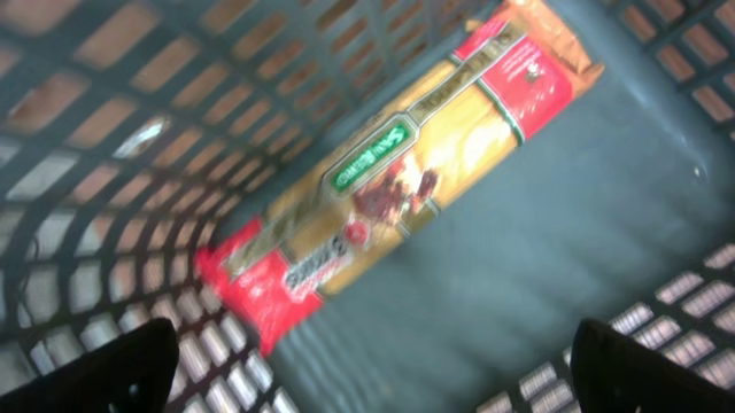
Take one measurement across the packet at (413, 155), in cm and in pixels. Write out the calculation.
Actual size ≈ 31.4 cm
Endpoints: (229, 306), (568, 29)
Apparent size = √((568 − 229)² + (306 − 29)²) = 438 px
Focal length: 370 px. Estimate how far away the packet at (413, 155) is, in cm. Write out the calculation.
Depth = focal length × actual size / apparent size = 370 × 31.4 / 438 = 26.5 cm
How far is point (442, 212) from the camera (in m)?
0.29
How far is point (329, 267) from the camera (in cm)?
27.5
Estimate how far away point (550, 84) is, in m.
0.25
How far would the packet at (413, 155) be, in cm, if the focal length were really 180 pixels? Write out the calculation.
Depth = focal length × actual size / apparent size = 180 × 31.4 / 438 = 12.9 cm
